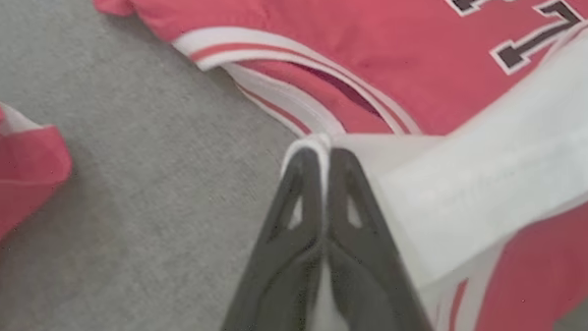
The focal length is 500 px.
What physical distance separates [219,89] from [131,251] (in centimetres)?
7.1

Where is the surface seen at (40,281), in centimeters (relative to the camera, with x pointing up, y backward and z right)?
(-3.9, -17.6, -8.6)

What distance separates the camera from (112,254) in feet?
0.59

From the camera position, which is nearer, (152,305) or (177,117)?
(152,305)

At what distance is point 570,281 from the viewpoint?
0.17 meters

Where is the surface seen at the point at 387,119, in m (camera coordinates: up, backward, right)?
(0.016, -0.175, 0.033)

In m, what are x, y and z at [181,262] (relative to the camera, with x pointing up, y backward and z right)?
(-0.033, -0.178, -0.038)

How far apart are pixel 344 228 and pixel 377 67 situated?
0.13 meters

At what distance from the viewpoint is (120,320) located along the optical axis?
0.561 feet

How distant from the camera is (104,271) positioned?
0.18 meters

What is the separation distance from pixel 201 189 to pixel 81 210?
4.3cm

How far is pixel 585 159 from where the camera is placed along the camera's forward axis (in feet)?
0.38

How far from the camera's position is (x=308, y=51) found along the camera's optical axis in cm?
18.6

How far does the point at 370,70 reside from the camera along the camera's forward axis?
196mm

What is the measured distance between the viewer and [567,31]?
20.8 centimetres

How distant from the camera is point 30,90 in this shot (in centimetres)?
20.8

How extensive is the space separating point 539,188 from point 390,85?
0.09 metres

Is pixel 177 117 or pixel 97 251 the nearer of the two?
pixel 97 251

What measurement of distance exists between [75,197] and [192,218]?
4.4 centimetres

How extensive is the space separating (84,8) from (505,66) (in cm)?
18.8
